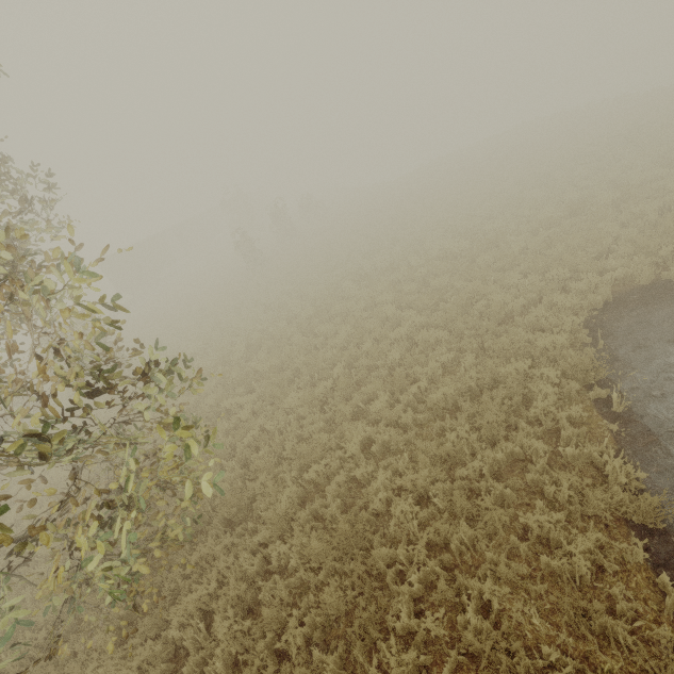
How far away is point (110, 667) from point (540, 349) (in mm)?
9847

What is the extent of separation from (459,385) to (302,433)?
3.98 metres

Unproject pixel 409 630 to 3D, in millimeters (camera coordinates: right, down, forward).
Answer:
(986, 4009, 4635)

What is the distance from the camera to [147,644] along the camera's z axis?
17.4ft

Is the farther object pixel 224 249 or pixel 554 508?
pixel 224 249

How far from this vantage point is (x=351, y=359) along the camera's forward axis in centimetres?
1059

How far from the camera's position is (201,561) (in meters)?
6.30

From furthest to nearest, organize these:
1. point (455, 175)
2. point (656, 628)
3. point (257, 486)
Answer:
point (455, 175) → point (257, 486) → point (656, 628)

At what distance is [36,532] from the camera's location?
2.23 meters

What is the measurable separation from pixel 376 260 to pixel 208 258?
34.5 metres

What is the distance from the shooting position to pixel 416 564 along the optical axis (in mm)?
5080

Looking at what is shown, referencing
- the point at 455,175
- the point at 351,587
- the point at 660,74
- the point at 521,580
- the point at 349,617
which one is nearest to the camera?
the point at 521,580

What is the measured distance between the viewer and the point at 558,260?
1011 centimetres

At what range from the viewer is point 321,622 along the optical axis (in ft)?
16.4

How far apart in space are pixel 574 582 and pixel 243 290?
21.4 metres

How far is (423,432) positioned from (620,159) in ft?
59.0

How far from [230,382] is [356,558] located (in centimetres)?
804

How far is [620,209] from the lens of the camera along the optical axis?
12.2 meters

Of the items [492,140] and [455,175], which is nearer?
[455,175]

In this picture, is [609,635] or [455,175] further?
[455,175]

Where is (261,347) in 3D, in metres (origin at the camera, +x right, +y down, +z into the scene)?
(-3.19, 0.45, 14.33)
